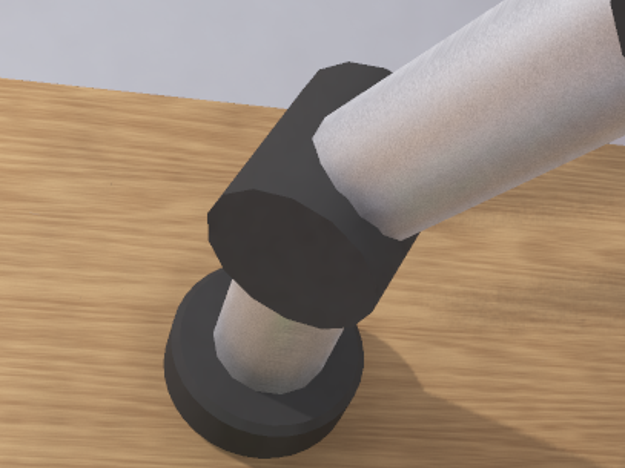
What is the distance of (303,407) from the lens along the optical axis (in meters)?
0.580

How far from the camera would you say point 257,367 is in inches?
22.12

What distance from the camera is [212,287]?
23.82 inches

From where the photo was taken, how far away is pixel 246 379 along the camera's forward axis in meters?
0.575

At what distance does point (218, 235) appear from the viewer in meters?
0.478
